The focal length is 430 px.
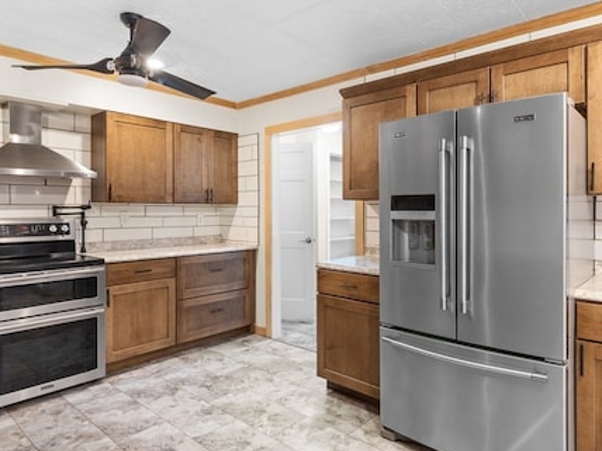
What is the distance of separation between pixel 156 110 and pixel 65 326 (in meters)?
1.98

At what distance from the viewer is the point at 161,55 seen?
3.19 metres

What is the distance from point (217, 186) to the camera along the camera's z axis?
441 cm

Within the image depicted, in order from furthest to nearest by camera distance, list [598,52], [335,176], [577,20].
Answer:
[335,176] > [577,20] > [598,52]

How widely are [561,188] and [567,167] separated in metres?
0.10

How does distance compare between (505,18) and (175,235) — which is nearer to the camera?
(505,18)

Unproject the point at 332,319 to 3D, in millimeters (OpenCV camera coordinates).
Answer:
(218, 644, 2974)

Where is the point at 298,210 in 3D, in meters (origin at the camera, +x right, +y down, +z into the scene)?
(-0.02, -0.18, 5.02)

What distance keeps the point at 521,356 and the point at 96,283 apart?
2.80m

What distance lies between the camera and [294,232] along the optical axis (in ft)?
16.6

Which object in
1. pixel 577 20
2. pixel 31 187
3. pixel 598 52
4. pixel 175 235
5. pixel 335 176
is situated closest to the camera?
pixel 598 52

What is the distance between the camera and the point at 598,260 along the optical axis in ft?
7.92

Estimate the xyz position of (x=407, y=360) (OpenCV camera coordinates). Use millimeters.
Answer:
(573, 727, 2336)

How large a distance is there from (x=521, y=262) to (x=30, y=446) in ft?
8.85

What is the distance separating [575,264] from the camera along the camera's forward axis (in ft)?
6.48

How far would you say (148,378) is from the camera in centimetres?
334

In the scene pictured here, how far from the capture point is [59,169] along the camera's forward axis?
10.4ft

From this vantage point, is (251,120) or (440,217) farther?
(251,120)

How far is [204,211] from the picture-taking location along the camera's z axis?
184 inches

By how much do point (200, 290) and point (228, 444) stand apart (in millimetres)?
1759

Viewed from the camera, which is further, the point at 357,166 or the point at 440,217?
the point at 357,166

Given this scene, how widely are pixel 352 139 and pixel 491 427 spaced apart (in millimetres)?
1954

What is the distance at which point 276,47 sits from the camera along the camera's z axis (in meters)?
3.04
